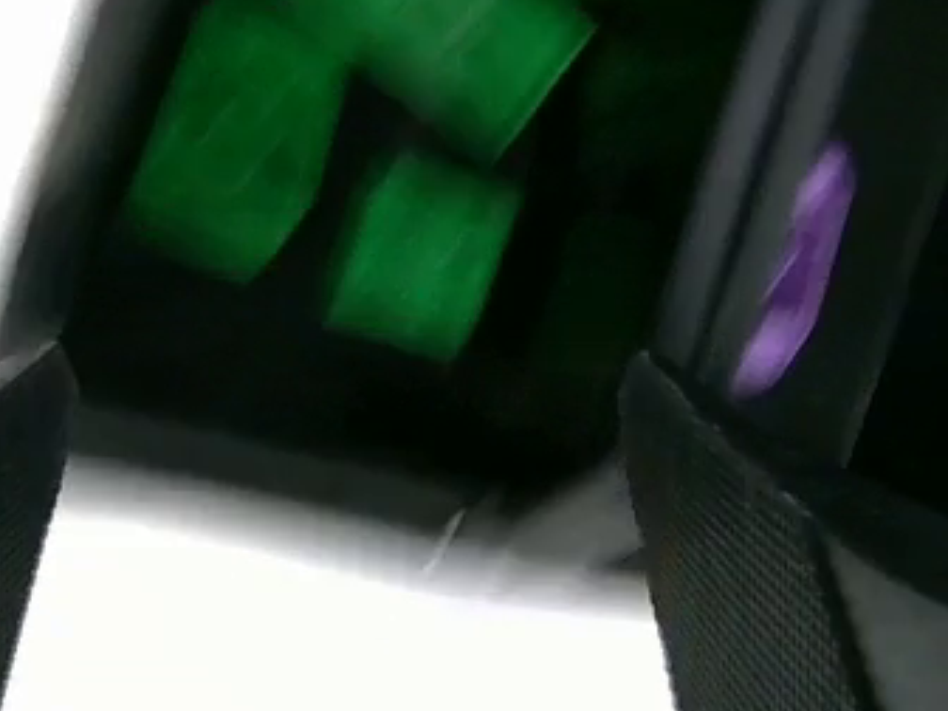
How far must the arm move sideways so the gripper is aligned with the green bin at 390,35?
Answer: Right 0.6 cm
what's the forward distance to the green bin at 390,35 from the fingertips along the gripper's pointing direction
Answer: 10.2 cm
